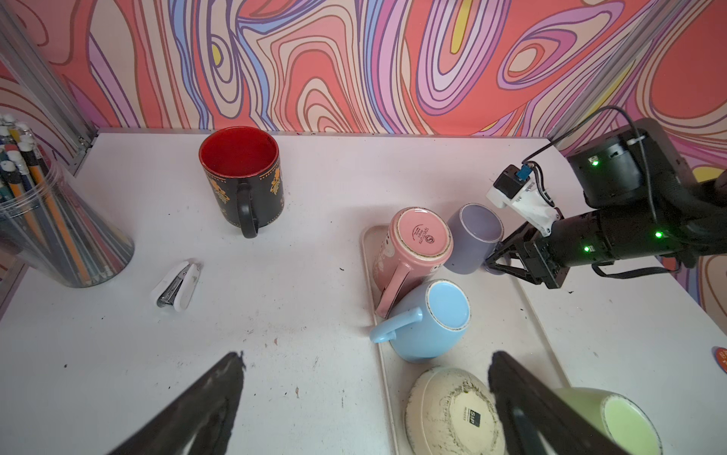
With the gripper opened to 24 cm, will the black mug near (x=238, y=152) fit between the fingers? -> Yes
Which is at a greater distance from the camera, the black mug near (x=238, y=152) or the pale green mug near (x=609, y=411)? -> The black mug
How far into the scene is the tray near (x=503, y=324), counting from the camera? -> 0.404 m
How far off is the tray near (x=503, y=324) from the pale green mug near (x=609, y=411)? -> 0.151 m
